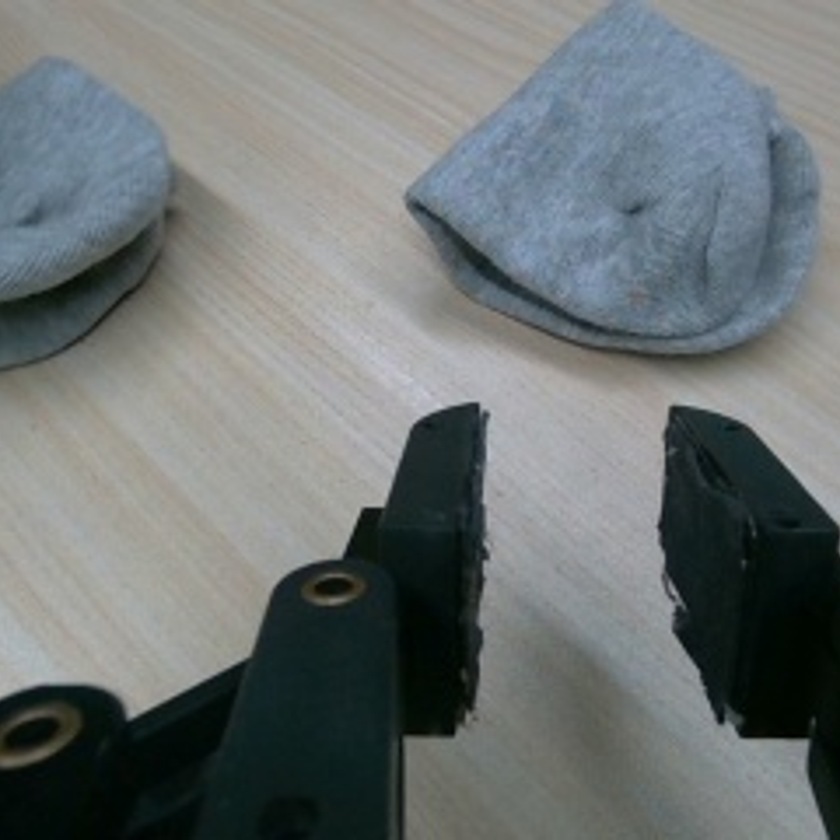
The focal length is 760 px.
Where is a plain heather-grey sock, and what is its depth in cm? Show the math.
Pixel: (617, 211)
Edge pixels: (521, 320), (767, 91)
Size in pixels = √((767 - 521)² + (320 - 91)²) = 336 px
Physical size ≈ 7.6 cm
Depth = focal length · physical size / size in pixels = 760 · 7.6 / 336 = 17.2 cm
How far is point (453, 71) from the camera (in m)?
0.220
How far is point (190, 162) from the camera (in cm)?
19.3
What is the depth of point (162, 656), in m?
0.125
